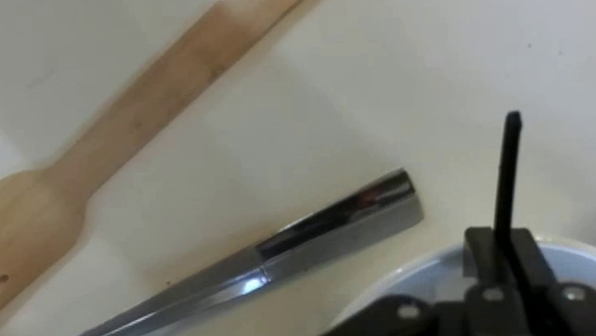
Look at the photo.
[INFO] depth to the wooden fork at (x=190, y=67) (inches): 7.3
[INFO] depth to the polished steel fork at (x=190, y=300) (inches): 7.6
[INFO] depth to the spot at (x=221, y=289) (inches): 7.6
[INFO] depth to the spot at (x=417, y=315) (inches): 4.5
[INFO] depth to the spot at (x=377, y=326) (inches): 4.4
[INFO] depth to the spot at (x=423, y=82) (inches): 7.4
